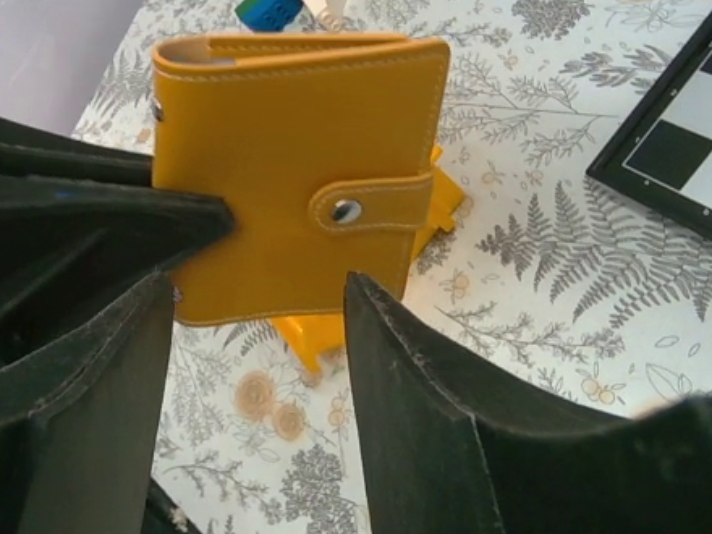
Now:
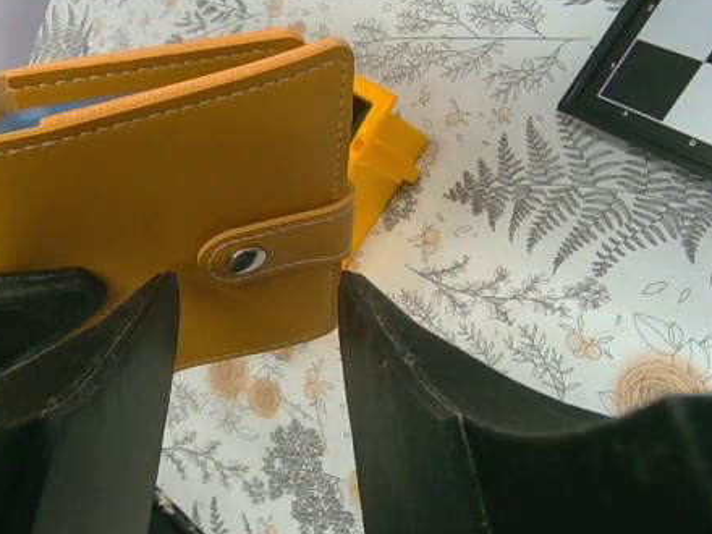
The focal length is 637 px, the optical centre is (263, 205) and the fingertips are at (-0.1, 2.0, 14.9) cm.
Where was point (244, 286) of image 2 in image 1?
[337, 238]
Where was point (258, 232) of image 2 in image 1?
[359, 187]
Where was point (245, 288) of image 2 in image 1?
[337, 241]
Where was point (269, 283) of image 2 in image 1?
[357, 241]
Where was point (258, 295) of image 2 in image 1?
[346, 250]
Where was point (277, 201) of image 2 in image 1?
[377, 165]
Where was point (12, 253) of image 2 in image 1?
[179, 170]
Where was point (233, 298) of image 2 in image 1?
[327, 249]
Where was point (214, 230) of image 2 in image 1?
[328, 179]
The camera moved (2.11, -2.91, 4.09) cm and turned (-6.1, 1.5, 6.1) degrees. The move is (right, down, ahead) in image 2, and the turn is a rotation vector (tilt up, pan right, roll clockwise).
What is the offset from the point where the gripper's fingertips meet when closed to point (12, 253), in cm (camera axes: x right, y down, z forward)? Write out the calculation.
Same point in image 1: (179, 170)
Lens distortion: small
Without the rotation = (179, 170) rotated by (6.1, -1.5, -6.1) degrees = (154, 111)
Parallax in x = 154 − 12 = 142 px
Pixels from centre = 154 − 263 = -109 px
Depth = (focal length × move right − pixels from centre × move ahead) ÷ parallax = (637 × 2.11 − (-109) × 4.09) ÷ 142 = (1344.07 − (-445.81)) ÷ 142 = 1789.88 ÷ 142 = 12.6 cm
Right of the camera = (x − centre x) × depth ÷ focal length = (12 − 263) × 12.6 ÷ 637 = -5.0 cm
Down from the camera = (y − centre y) × depth ÷ focal length = (253 − 205) × 12.6 ÷ 637 = 0.9 cm
Offset = (right, down, depth) − fingertips = (-5.0, 0.9, 12.6) − (-0.1, 2.0, 14.9) = (-4.9, -1.1, -2.3) cm
Would the fingertips close on that exact spot? no
